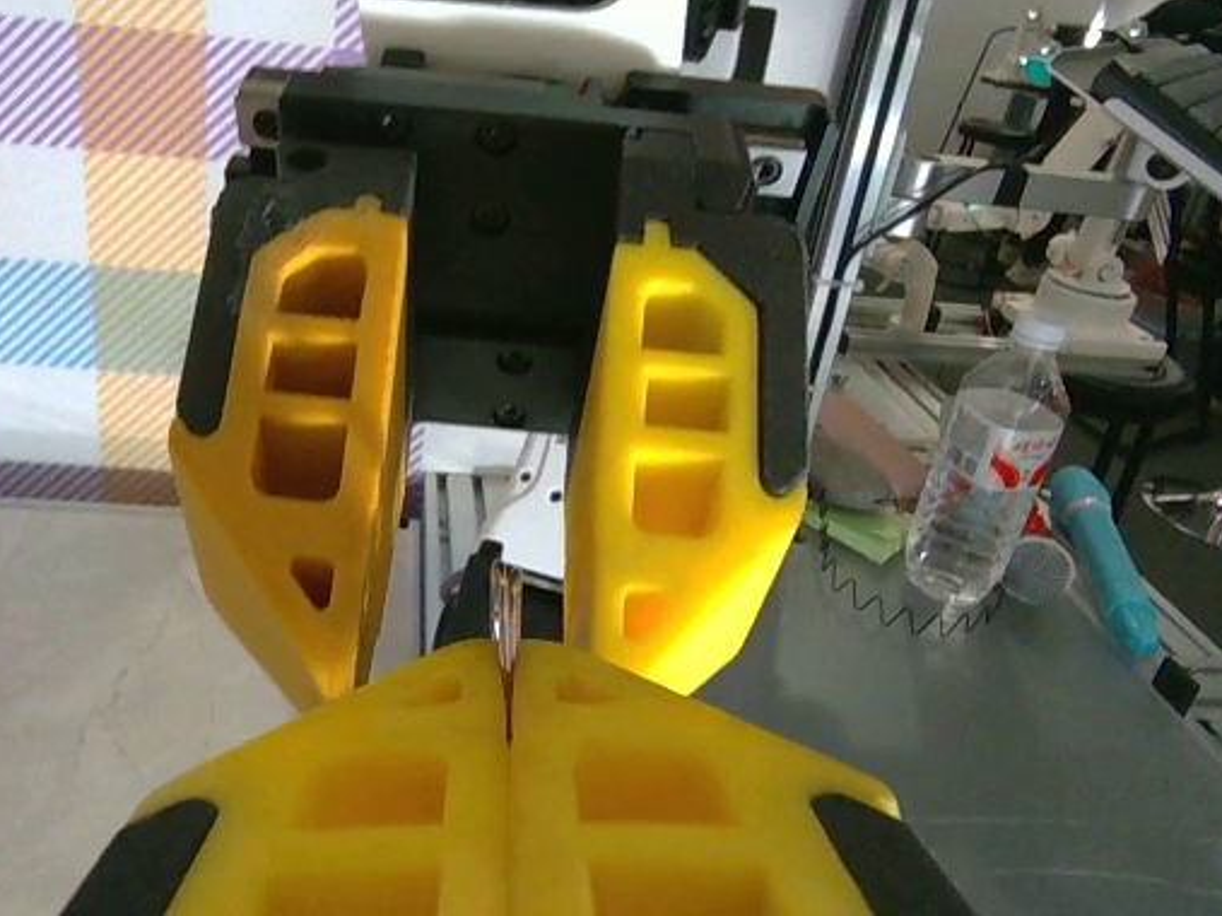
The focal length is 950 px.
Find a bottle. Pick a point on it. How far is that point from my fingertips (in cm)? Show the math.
Where the fingertips would meet: at (507, 699), depth ≈ 9.3 cm
Bottle: at (1003, 423), depth ≈ 65.1 cm
Forward = object depth − fingertip depth = 65.1 − 9.3 = 55.8 cm
Right of the fingertips ≈ 34.8 cm
Down from the fingertips ≈ 2.2 cm
Straight-line distance = √(forward² + right² + down²) = √(55.8² + 34.8² + 2.2²) = 65.8 cm
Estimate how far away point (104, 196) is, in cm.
69.4
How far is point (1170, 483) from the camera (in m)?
2.709
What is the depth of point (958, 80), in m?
4.114
